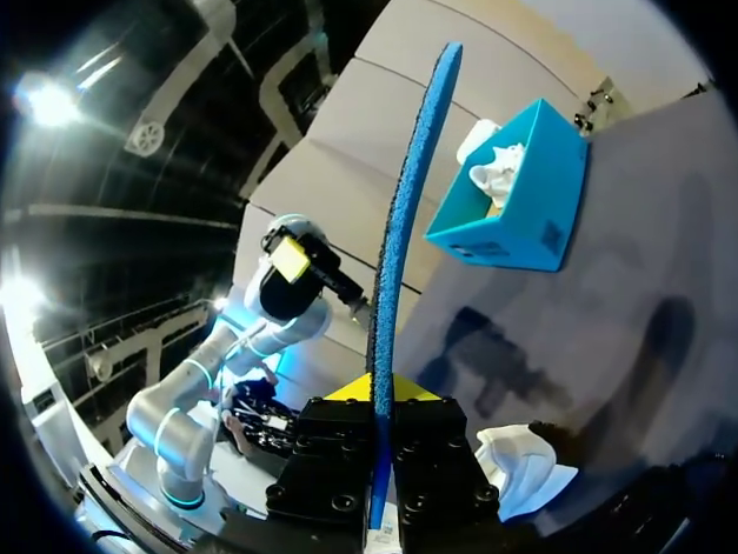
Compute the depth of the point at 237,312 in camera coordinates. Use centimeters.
192.5
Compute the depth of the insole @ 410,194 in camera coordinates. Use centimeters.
7.4
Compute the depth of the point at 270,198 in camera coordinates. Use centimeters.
156.3
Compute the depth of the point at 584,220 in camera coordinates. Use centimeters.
27.8
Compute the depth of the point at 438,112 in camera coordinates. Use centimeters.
6.5
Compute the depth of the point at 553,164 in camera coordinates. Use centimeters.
29.0
